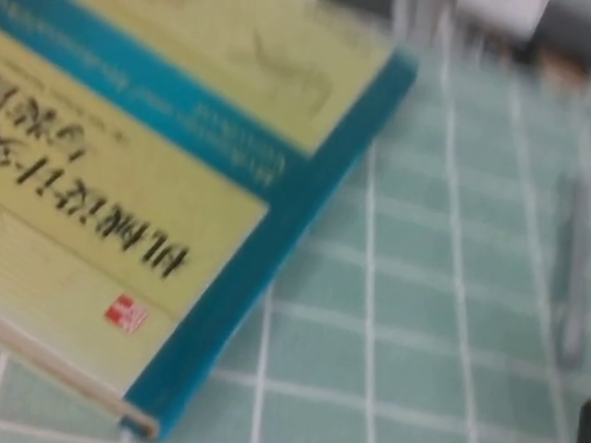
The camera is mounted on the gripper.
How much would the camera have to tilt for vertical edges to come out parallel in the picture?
~49°
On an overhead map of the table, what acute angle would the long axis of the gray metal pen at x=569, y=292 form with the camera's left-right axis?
~74°
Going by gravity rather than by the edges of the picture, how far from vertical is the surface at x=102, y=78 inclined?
~88°
